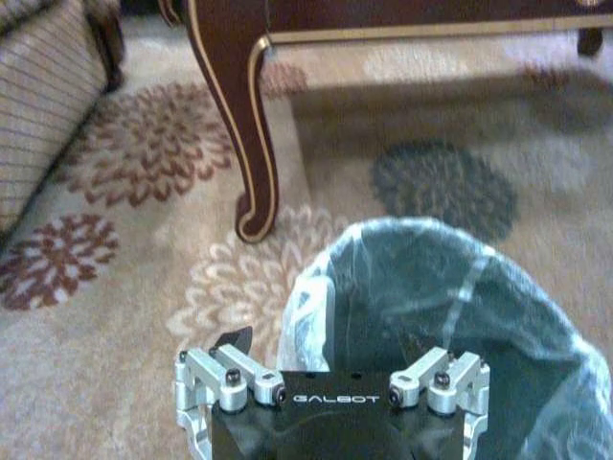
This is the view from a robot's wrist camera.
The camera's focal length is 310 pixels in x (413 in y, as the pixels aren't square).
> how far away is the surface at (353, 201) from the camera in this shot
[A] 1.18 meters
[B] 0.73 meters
[B]
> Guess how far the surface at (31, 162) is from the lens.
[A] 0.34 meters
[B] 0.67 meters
[B]
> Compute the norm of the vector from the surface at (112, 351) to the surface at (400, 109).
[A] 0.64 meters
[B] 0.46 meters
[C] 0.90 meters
[C]
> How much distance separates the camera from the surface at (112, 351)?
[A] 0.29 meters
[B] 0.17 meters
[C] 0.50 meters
[C]
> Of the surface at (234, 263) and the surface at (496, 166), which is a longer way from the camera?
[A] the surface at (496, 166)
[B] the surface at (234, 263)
[A]
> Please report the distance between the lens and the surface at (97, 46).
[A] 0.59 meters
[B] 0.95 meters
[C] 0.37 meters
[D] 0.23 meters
[B]
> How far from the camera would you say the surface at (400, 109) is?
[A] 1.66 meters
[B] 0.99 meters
[B]
